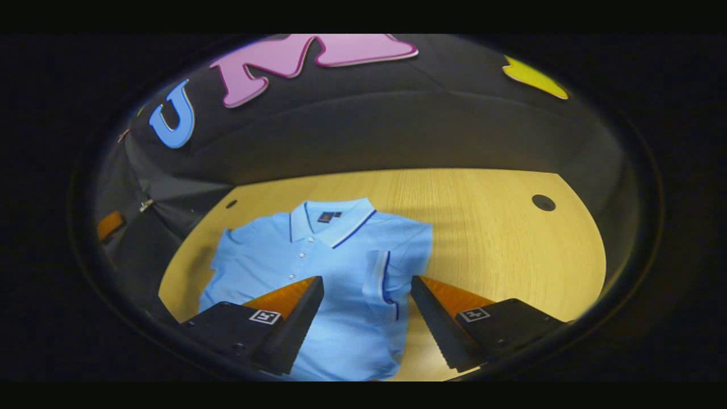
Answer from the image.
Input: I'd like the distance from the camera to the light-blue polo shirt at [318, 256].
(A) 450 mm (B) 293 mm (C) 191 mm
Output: B
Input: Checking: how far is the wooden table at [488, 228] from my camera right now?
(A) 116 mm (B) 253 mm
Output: B
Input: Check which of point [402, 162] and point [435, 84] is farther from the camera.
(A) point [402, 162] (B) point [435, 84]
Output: A
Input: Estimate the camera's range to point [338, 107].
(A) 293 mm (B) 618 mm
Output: A
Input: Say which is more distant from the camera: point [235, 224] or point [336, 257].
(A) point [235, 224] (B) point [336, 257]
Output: A
